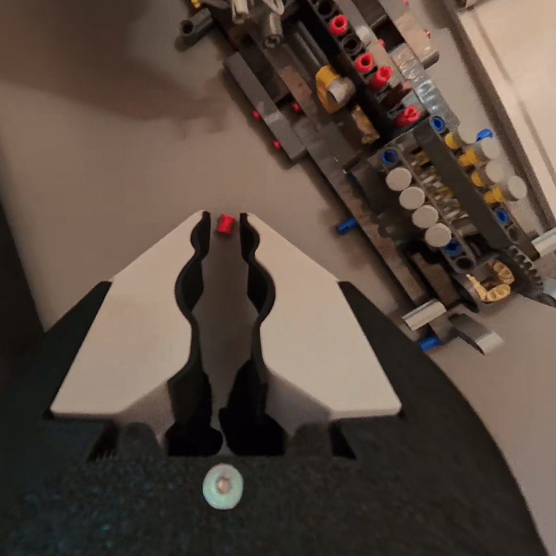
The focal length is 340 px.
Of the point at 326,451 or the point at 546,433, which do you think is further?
the point at 546,433

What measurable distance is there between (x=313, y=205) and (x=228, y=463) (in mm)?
125

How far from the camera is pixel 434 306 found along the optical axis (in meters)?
0.15

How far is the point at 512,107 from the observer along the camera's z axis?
15.5cm

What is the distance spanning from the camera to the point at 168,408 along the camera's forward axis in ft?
0.23

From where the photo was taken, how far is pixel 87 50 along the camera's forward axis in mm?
141

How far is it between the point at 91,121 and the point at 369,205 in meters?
0.14

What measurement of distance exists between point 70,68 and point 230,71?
7.8cm

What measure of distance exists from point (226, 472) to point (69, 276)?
0.14 m

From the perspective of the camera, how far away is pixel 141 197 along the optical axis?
0.501 feet

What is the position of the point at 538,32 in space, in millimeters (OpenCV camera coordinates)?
(106, -103, 151)

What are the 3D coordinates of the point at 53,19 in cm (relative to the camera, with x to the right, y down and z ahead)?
(-10.7, -12.3, 13.8)

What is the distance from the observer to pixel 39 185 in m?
0.15

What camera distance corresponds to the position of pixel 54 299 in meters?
0.16

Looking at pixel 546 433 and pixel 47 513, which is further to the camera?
pixel 546 433

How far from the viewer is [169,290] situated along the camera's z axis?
0.09 meters

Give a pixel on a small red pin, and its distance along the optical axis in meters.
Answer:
[224,224], 0.152 meters
